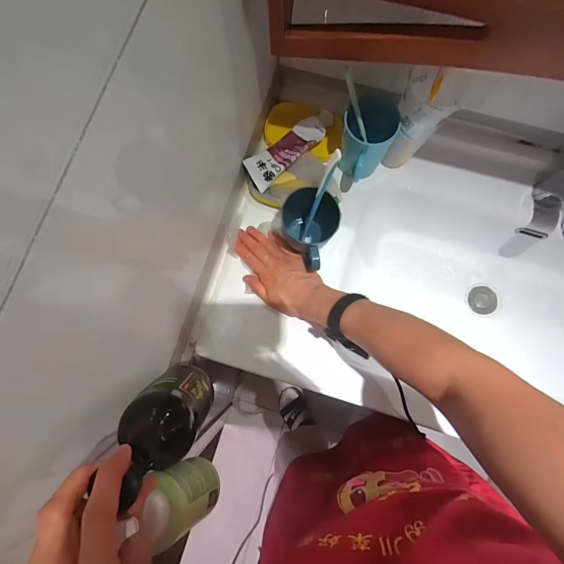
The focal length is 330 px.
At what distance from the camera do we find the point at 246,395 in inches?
50.85

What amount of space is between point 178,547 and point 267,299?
1174 millimetres

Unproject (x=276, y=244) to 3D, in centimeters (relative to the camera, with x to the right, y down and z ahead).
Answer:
(-0.9, -6.2, 55.4)

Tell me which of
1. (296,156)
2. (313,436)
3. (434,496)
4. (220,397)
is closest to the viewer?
(434,496)

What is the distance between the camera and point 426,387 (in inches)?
12.37

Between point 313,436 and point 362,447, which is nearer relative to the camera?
point 362,447

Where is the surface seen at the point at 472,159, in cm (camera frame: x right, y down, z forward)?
(39.1, -25.2, 67.8)

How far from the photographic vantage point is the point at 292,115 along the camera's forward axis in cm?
57.6

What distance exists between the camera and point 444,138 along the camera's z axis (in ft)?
2.31

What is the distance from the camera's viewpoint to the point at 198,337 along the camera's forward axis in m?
0.54

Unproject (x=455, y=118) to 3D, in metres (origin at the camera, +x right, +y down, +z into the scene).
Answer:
(0.353, -0.334, 0.671)

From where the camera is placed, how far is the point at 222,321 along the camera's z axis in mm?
545

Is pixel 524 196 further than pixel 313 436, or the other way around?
pixel 313 436

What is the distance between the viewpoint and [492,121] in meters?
0.62

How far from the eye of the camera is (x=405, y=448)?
529mm

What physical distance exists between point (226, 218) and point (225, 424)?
98.6 centimetres

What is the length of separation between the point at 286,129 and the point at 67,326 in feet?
1.52

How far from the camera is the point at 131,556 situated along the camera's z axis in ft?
0.80

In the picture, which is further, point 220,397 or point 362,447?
point 220,397

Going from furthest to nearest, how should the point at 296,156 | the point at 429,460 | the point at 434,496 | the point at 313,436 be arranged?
the point at 313,436 > the point at 296,156 > the point at 429,460 > the point at 434,496

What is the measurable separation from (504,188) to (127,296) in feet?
2.16

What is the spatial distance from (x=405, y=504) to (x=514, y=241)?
568 millimetres

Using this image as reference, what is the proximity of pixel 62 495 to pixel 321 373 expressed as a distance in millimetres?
375
